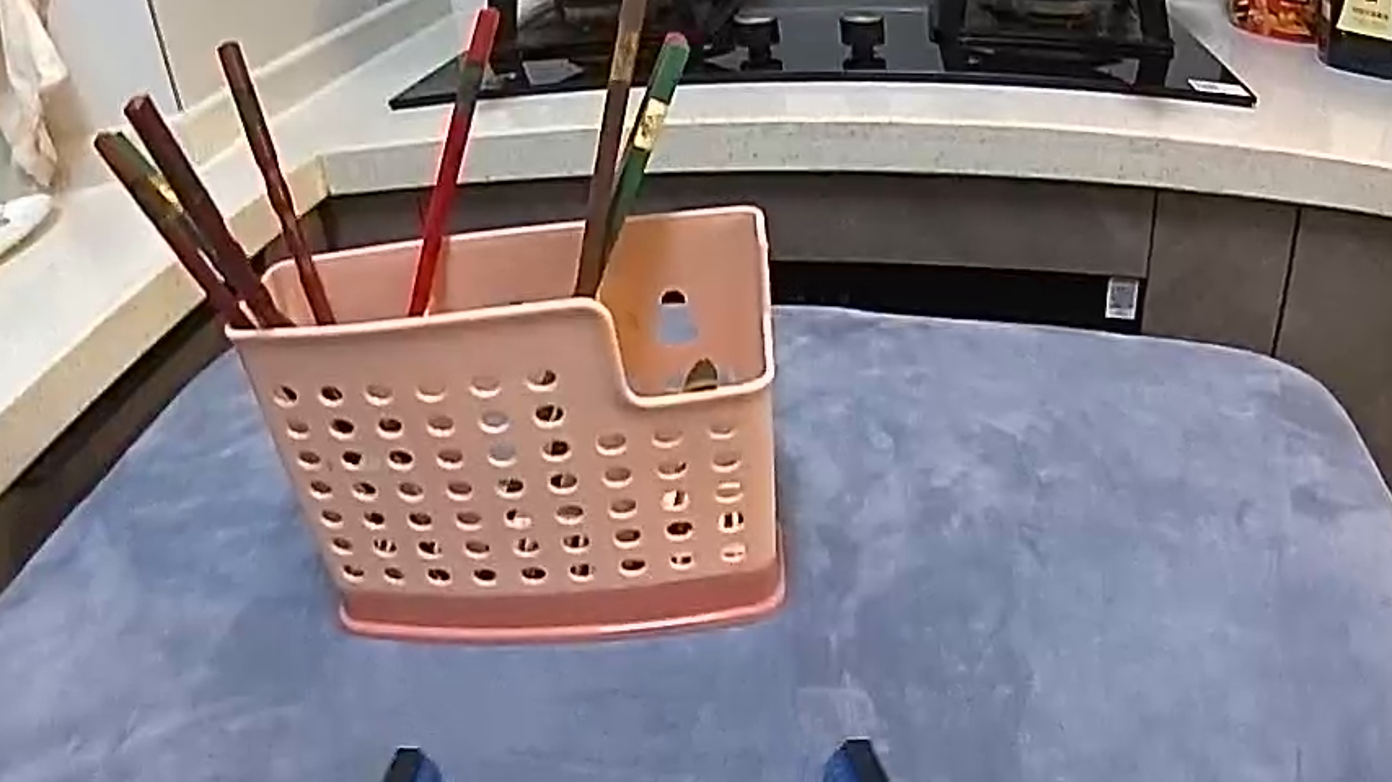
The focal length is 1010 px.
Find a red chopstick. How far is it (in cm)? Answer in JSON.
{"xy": [484, 23], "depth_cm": 32.8}
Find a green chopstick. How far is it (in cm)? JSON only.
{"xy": [675, 44], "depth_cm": 30.6}
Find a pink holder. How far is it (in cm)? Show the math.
Pixel: (504, 465)
Edge pixels: (282, 460), (771, 411)
Apparent span = sqrt((771 - 282)**2 + (460 - 411)**2) = 491 px
Real span ~ 18.0 cm
Depth = focal length * real span / apparent span = 1010 * 18.0 / 491 = 37.0 cm
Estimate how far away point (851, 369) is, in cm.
52.7
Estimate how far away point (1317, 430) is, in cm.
43.8
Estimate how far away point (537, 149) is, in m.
0.750
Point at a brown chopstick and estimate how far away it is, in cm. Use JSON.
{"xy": [232, 59], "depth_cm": 33.3}
